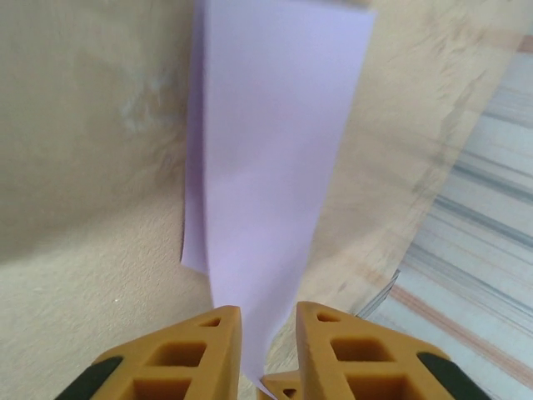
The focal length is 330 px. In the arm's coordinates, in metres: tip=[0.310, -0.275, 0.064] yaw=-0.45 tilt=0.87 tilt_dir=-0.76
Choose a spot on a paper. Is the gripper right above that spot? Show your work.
Paper: pixel (280, 62)
Where the gripper would land: (165, 234)
Gap right in the picture ≈ 0.059 m
Gap up in the picture ≈ 0.048 m
Picture right, in the arm's axes = (cos(yaw), sin(yaw)) = (cos(-0.45), sin(-0.45)) = (0.900, -0.435)
Picture up, in the arm's axes = (-sin(yaw), cos(yaw)) = (0.435, 0.900)
Move = gap right × picture right + gap up × picture up = 0.059 × (0.900, -0.435) + 0.048 × (0.435, 0.900) = (0.074, 0.018) m
New position = tip + move = (0.310, -0.275) + (0.074, 0.018) = (0.384, -0.257) m
Length of the move = √(0.074² + 0.018²) = 0.076 m
Lined up (within 0.02 m)? 0.076 ≥ 0.02, so no
